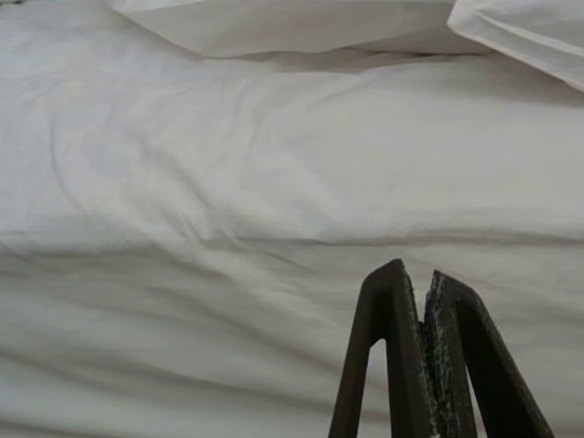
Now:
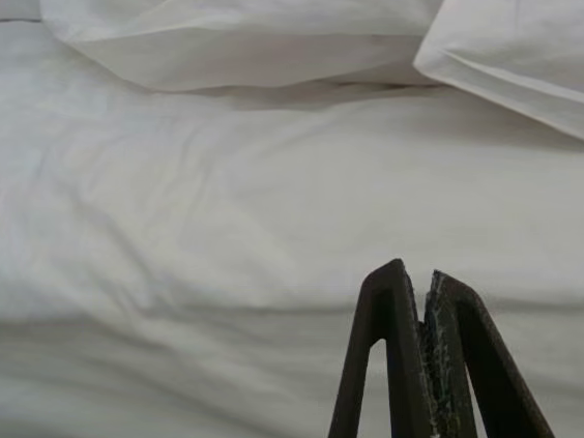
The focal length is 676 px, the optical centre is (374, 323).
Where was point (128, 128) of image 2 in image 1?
[185, 87]
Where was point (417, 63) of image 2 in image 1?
[451, 22]
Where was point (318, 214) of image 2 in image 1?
[359, 159]
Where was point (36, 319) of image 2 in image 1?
[110, 249]
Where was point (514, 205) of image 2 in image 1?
[533, 152]
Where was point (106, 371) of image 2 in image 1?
[168, 299]
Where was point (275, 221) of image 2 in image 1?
[321, 164]
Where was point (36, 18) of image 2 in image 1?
out of view
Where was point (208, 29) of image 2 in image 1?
out of view
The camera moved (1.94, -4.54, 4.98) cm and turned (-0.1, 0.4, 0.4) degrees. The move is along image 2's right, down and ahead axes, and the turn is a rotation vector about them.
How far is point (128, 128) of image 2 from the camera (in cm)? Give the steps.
Match in image 1: (185, 87)
Lens distortion: small
Without the rotation = (185, 87) rotated by (0.1, -0.4, -0.4) degrees = (178, 87)
Shift in x = 178 − 128 = 50 px
Pixels from centre = 178 − 374 = -196 px
Depth = (focal length × move right − pixels from centre × move ahead) ÷ shift = (676 × 1.94 − (-196) × 4.98) ÷ 50 = (1311.44 − (-976.08)) ÷ 50 = 2287.52 ÷ 50 = 45.8 cm
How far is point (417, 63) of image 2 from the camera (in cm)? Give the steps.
Match in image 1: (451, 22)
Lens distortion: small
Without the rotation = (451, 22) rotated by (0.1, -0.4, -0.4) degrees = (444, 20)
Shift in y = 20 − 63 = -43 px
Pixels from centre = 20 − 323 = -303 px
Depth = (focal length × move down − pixels from centre × move ahead) ÷ shift = (676 × (-4.54) − (-303) × 4.98) ÷ (-43) = (-3069.04 − (-1508.94)) ÷ (-43) = -1560.1 ÷ (-43) = 36.3 cm
